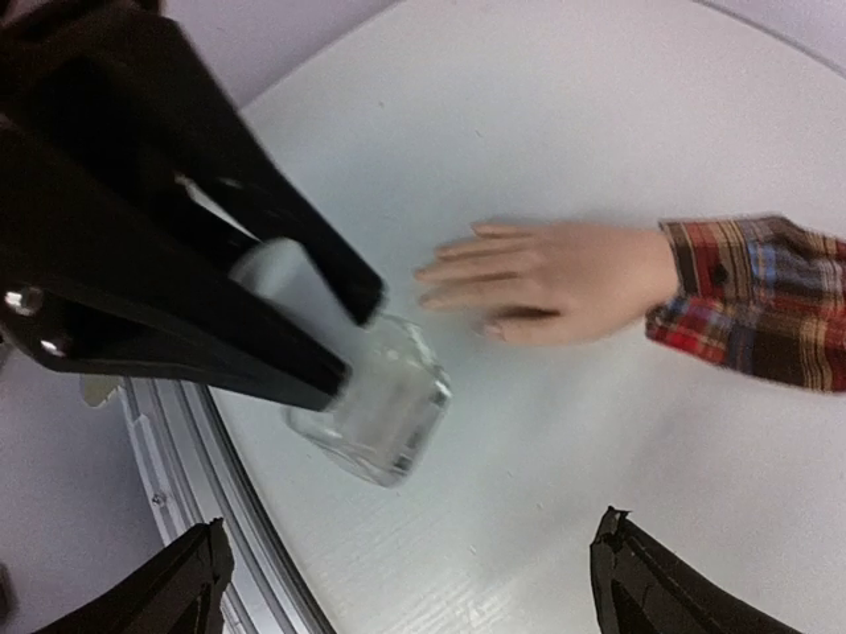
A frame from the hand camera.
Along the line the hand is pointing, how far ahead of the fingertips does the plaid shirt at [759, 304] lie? 0.142 m
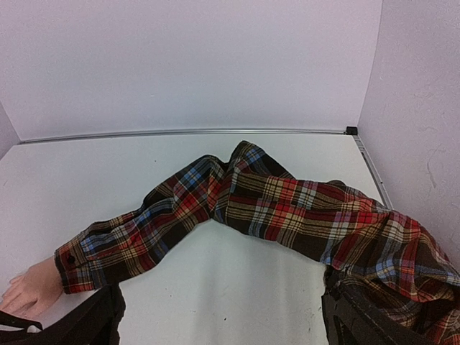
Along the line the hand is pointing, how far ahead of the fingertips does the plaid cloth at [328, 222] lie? 0.172 m
